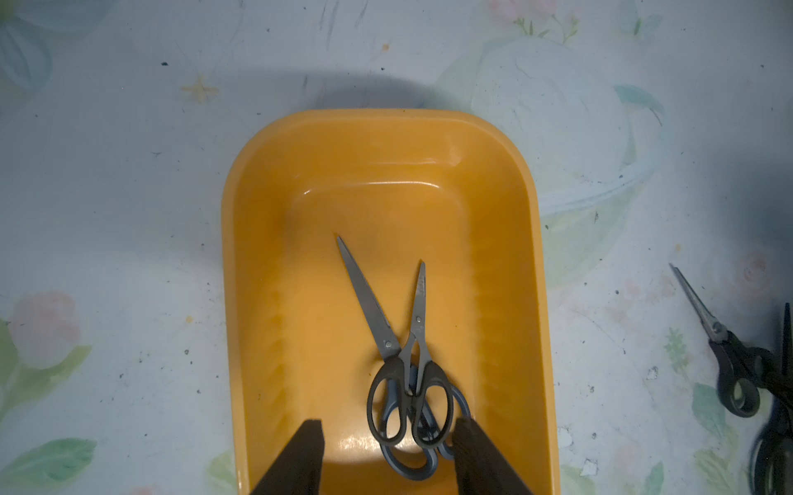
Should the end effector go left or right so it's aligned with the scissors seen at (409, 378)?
Right.

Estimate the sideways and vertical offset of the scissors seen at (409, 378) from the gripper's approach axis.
Right 0.5 inches / down 2.6 inches.

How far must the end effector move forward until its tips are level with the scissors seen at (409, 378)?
~2.9 inches.

